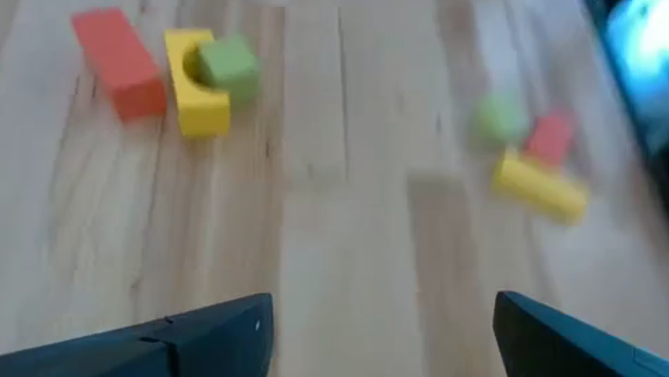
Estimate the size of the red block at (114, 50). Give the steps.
True size ≈ 7.0 cm
Opposite edges: (92, 11), (151, 114)
Apparent size = √((151 - 92)² + (114 - 11)²) = 119 px
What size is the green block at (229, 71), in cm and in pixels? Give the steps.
True size ≈ 4.2 cm
Opposite edges: (220, 40), (239, 106)
Apparent size = √((239 - 220)² + (106 - 40)²) = 69 px
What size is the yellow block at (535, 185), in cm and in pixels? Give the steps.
True size ≈ 7.5 cm
Opposite edges: (497, 166), (584, 209)
Apparent size = √((584 - 497)² + (209 - 166)²) = 97 px
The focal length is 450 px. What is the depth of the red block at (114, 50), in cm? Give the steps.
Distance = focal length · true size / apparent size = 450 · 7.0 / 119 = 26.5 cm
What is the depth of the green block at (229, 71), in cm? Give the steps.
Distance = focal length · true size / apparent size = 450 · 4.2 / 69 = 27.4 cm
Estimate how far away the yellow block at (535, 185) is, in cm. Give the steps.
Distance = focal length · true size / apparent size = 450 · 7.5 / 97 = 34.8 cm
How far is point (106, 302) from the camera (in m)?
0.23
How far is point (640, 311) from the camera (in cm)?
32.6
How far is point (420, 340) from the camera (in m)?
0.27
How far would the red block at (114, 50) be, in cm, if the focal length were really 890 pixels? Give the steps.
Distance = focal length · true size / apparent size = 890 · 7.0 / 119 = 52.4 cm
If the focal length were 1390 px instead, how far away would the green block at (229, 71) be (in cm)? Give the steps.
Distance = focal length · true size / apparent size = 1390 · 4.2 / 69 = 84.6 cm
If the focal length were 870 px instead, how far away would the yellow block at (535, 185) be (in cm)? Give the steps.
Distance = focal length · true size / apparent size = 870 · 7.5 / 97 = 67.3 cm
